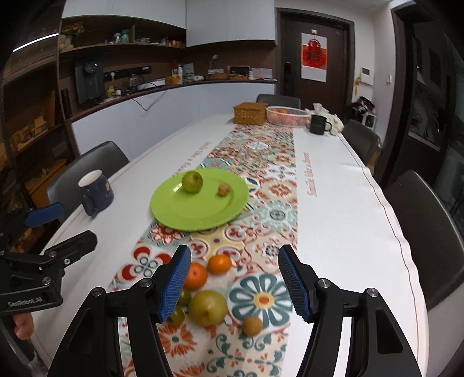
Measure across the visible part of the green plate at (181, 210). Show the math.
True size ≈ 21.3 cm
Edges: (152, 212), (247, 187)
Size in pixels = √((247 − 152)² + (212 − 187)²) = 98 px
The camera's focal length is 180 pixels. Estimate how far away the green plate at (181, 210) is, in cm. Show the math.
Depth = focal length × true size ÷ size in pixels = 180 × 21.3 ÷ 98 = 39.1 cm
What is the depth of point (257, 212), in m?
0.365
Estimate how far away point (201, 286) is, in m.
0.225
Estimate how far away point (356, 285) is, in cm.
21.9
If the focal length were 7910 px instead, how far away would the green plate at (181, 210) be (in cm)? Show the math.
Depth = focal length × true size ÷ size in pixels = 7910 × 21.3 ÷ 98 = 1719.2 cm
